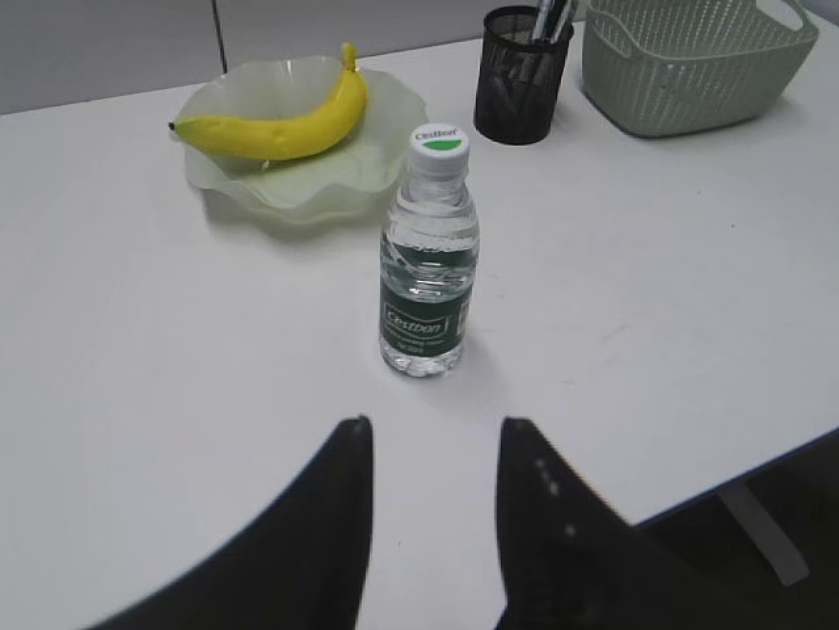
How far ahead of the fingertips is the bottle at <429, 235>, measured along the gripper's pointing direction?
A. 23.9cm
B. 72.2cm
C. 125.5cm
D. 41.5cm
A. 23.9cm
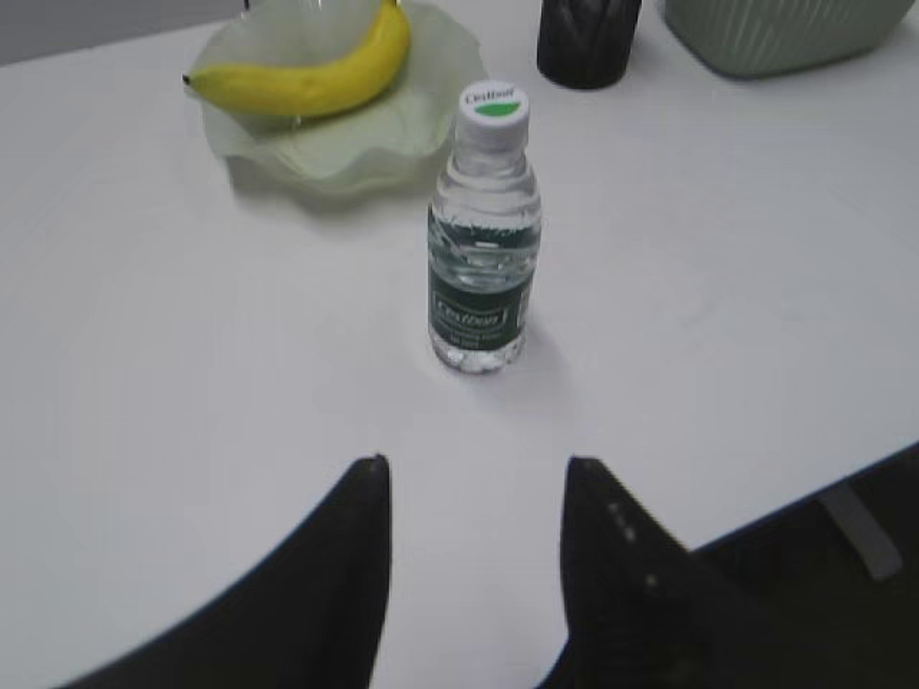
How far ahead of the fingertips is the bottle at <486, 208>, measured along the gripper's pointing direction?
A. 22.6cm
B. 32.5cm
A. 22.6cm
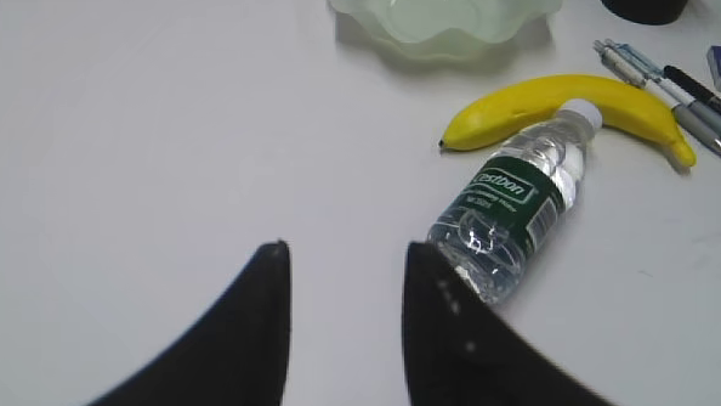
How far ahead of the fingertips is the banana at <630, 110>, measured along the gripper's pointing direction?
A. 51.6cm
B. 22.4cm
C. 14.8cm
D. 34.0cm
D. 34.0cm
